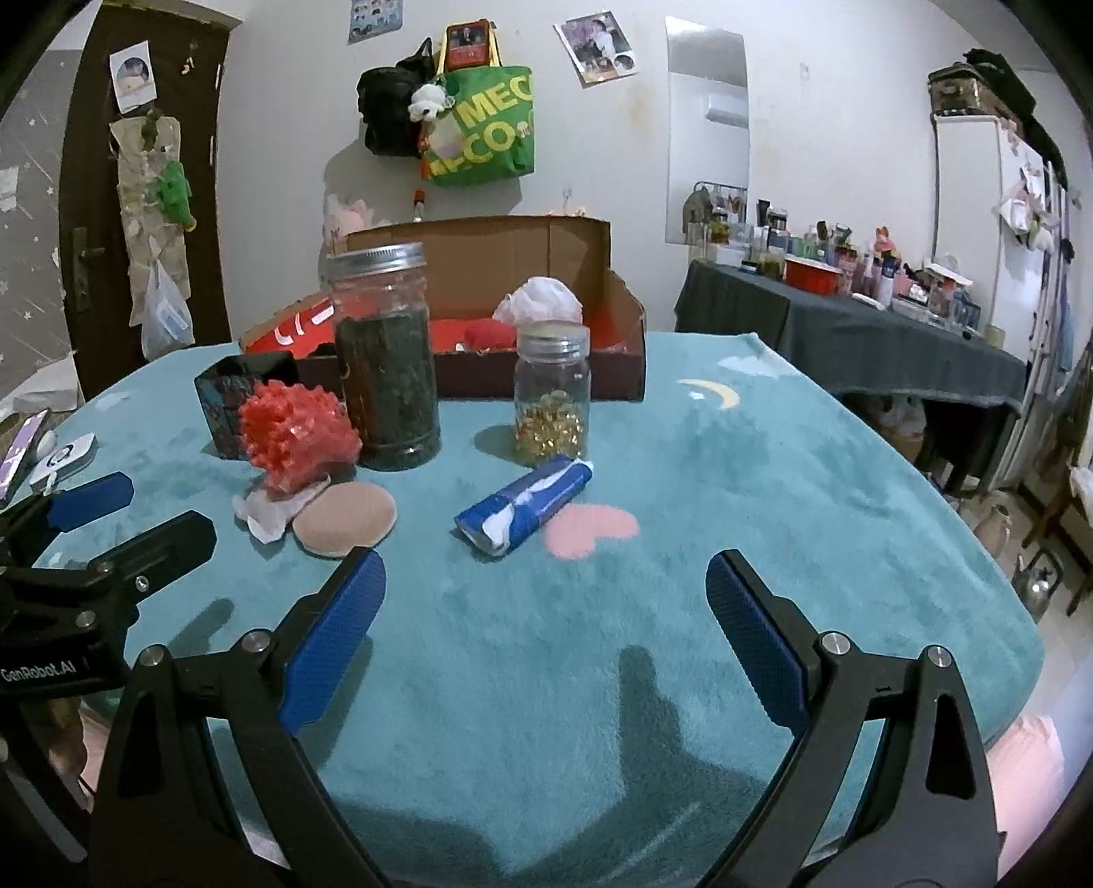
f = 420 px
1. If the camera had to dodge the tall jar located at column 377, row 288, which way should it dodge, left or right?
right
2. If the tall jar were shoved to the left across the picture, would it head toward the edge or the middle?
the edge
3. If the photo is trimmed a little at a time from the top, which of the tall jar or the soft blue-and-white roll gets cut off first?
the tall jar
